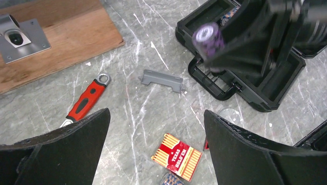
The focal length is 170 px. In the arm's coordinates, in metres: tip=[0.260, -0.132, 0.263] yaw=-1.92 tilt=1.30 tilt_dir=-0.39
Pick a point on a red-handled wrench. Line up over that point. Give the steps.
Red-handled wrench: at (83, 101)
Going straight down, the gripper lands at: (143, 143)
Error right in the picture ≈ -0.140 m
Error up in the picture ≈ 0.084 m
Picture right, in the arm's axes = (cos(yaw), sin(yaw)) = (cos(-1.92), sin(-1.92)) = (-0.342, -0.940)
Picture up, in the arm's axes = (-sin(yaw), cos(yaw)) = (0.940, -0.342)
Move = error right * picture right + error up * picture up = -0.140 * (-0.342, -0.940) + 0.084 * (0.940, -0.342) = (0.127, 0.103) m
Target = tip + move = (0.260, -0.132) + (0.127, 0.103) = (0.387, -0.029) m
Distance to move = sqrt(0.127^2 + 0.103^2) = 0.164 m
Lined up before the move (within 0.02 m)? 0.164 >= 0.02, so no
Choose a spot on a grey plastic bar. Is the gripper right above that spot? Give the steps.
Grey plastic bar: at (161, 80)
Going straight down, the gripper lands at: (143, 143)
Error right in the picture ≈ 0.039 m
Error up in the picture ≈ 0.157 m
Picture right, in the arm's axes = (cos(yaw), sin(yaw)) = (cos(-1.92), sin(-1.92)) = (-0.342, -0.940)
Picture up, in the arm's axes = (-sin(yaw), cos(yaw)) = (0.940, -0.342)
Move = error right * picture right + error up * picture up = 0.039 * (-0.342, -0.940) + 0.157 * (0.940, -0.342) = (0.134, -0.090) m
Target = tip + move = (0.260, -0.132) + (0.134, -0.090) = (0.394, -0.222) m
Distance to move = sqrt(0.134^2 + (-0.090)^2) = 0.161 m
Lined up (within 0.02 m)? 0.161 >= 0.02, so no
